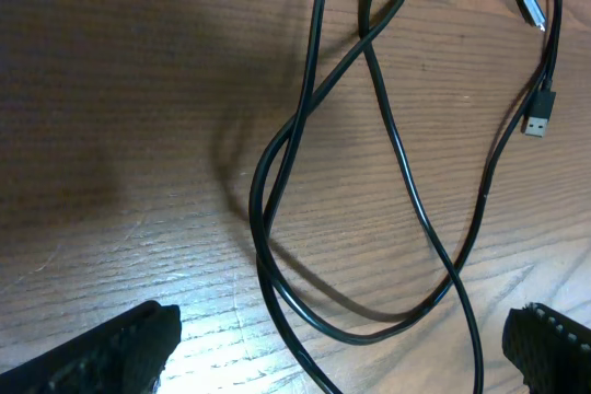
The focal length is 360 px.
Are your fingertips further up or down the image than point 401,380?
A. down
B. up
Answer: B.
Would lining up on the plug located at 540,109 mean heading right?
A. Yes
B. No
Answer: A.
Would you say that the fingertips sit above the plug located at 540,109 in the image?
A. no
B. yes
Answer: A.
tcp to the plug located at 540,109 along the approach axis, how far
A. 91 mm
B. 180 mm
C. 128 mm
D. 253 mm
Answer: B.
